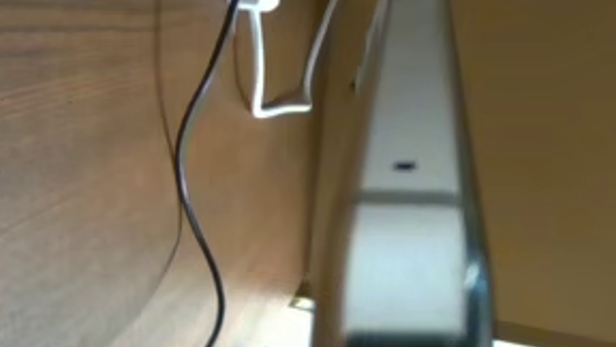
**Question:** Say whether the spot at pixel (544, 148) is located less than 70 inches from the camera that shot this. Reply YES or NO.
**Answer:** YES

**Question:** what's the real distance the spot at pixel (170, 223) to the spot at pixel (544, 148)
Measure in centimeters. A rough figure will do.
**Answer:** approx. 55 centimeters

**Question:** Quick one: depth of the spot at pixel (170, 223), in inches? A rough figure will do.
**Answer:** approx. 18 inches

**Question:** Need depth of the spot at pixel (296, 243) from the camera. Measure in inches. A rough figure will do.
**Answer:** approx. 35 inches

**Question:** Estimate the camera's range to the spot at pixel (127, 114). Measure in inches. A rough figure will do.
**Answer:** approx. 15 inches

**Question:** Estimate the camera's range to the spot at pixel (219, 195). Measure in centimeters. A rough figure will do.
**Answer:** approx. 56 centimeters

